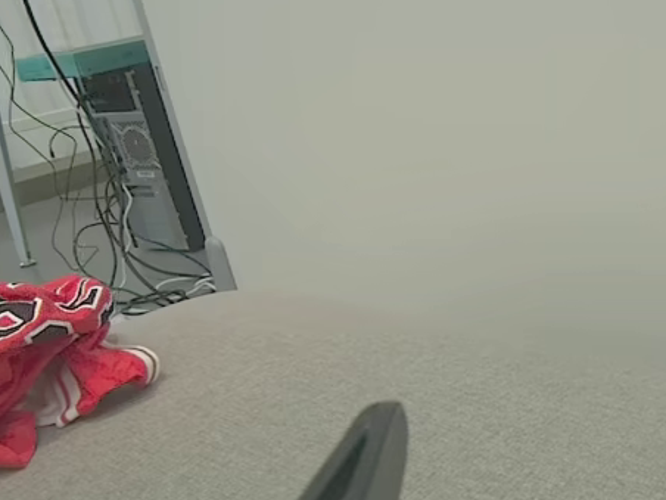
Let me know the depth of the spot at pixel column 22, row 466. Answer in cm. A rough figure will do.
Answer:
about 45 centimetres
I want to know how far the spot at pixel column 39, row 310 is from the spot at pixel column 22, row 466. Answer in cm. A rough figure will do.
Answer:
about 9 centimetres
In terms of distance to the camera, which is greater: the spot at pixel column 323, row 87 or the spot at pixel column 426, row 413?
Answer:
the spot at pixel column 323, row 87
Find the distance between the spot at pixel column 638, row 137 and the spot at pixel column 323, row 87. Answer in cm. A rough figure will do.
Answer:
about 43 centimetres
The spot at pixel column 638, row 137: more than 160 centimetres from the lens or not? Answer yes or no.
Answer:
no
